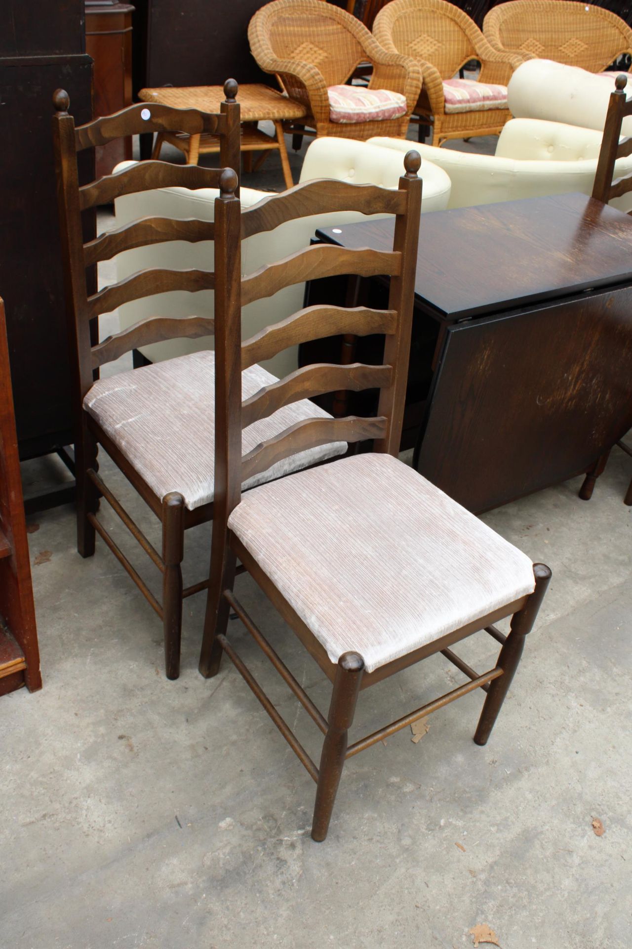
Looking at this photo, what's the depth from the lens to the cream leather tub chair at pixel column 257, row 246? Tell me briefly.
2.38m from the camera.
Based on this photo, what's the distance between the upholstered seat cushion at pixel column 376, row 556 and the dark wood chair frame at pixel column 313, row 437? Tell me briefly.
I get 0.24m.
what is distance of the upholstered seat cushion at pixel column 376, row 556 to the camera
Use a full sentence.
The camera is 1.85m from the upholstered seat cushion at pixel column 376, row 556.
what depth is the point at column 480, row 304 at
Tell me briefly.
It's roughly 2.13m from the lens.
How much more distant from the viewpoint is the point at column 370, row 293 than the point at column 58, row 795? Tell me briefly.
Around 0.38m, I think.
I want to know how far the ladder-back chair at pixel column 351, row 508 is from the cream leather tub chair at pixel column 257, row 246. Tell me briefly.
Roughly 0.69m in a straight line.
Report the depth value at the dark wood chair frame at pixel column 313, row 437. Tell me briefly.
1.97m from the camera.
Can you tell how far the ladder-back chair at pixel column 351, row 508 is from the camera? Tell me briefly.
It's about 1.93m away.
